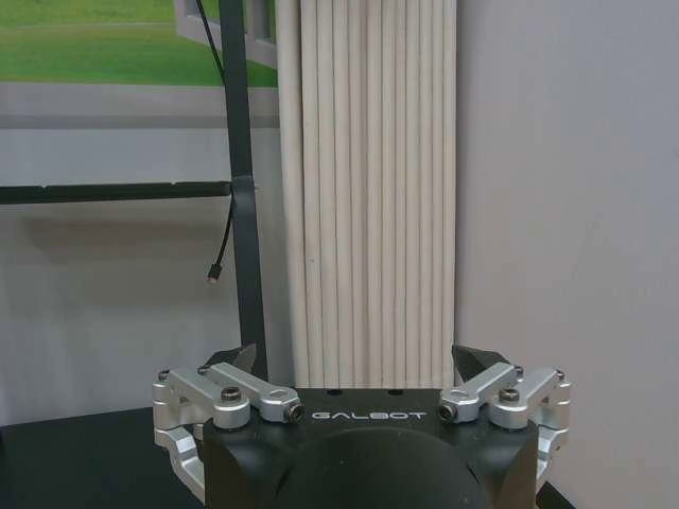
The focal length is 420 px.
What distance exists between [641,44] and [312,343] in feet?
2.380

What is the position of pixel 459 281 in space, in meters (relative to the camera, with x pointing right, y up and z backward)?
(0.293, -0.055, -0.963)

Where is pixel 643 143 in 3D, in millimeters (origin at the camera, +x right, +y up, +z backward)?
(396, 147, -526)

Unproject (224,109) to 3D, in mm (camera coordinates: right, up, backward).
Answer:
(-234, 318, -887)

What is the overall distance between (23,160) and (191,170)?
31.5 cm

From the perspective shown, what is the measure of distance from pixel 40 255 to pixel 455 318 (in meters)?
0.921

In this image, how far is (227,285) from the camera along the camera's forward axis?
3.174 feet

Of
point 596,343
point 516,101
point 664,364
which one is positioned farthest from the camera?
point 516,101

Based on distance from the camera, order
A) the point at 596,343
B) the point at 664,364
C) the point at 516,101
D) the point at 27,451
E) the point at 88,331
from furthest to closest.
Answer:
the point at 88,331 → the point at 27,451 → the point at 516,101 → the point at 596,343 → the point at 664,364

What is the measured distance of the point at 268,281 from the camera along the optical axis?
984 millimetres

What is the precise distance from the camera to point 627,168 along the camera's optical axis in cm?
54.9

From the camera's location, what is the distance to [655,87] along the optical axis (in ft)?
1.661

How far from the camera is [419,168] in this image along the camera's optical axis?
34.11 inches

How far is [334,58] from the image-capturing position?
30.79 inches

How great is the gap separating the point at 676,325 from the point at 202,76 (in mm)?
907

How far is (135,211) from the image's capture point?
88.3 centimetres

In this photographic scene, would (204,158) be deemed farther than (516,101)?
Yes

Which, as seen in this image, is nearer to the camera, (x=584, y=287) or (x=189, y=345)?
(x=584, y=287)

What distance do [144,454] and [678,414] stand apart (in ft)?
2.808

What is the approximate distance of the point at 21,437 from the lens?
839 millimetres

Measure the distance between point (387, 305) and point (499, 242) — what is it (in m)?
0.265

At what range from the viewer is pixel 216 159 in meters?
0.905

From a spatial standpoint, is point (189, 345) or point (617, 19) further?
point (189, 345)
